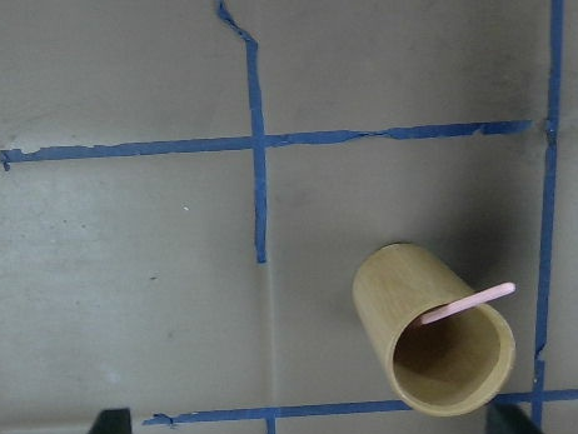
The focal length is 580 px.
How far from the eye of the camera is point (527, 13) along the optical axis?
1.472 feet

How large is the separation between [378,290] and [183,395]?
20.5 centimetres

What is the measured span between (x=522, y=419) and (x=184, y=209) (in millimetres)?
365

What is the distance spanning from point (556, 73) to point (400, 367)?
0.259 metres

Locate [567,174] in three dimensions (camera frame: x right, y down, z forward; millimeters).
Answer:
(227, -35, 479)

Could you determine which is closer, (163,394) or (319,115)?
(319,115)

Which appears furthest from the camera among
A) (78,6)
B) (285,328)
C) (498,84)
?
(285,328)

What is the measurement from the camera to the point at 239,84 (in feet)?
1.475

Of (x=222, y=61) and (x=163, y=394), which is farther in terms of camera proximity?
(x=163, y=394)

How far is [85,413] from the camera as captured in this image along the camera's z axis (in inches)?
19.92

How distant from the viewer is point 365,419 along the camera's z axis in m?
0.520

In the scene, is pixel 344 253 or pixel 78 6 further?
pixel 344 253

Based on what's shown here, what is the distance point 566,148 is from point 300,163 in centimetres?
21.5

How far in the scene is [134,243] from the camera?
1.554 feet

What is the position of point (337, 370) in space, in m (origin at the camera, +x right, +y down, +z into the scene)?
(0.042, 0.134, 0.508)

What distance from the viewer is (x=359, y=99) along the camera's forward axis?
17.98 inches

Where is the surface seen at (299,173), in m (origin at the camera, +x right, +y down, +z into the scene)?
(0.008, -0.035, 0.467)

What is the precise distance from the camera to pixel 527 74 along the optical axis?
0.459 m

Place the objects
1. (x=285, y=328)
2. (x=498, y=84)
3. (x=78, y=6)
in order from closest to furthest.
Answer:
(x=78, y=6) → (x=498, y=84) → (x=285, y=328)

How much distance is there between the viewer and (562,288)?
0.501 metres

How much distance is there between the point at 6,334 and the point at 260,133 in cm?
27.6

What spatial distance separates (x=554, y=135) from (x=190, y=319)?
334 mm

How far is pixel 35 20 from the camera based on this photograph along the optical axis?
0.431 metres
